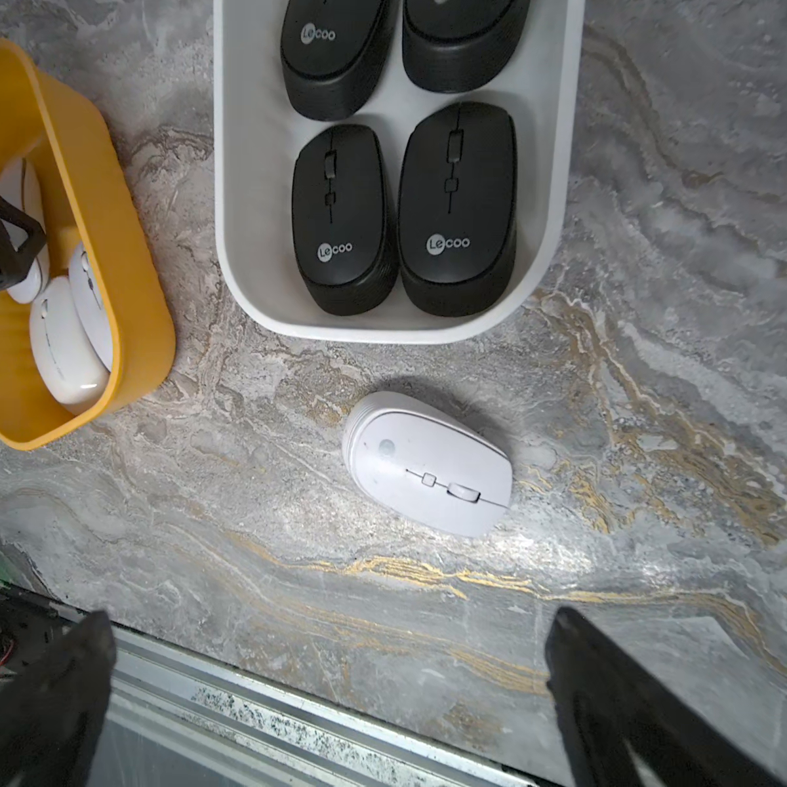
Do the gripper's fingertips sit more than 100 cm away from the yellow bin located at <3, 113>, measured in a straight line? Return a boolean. false
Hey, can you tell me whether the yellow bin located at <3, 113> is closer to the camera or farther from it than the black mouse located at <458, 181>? farther
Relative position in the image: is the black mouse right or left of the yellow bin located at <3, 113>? right
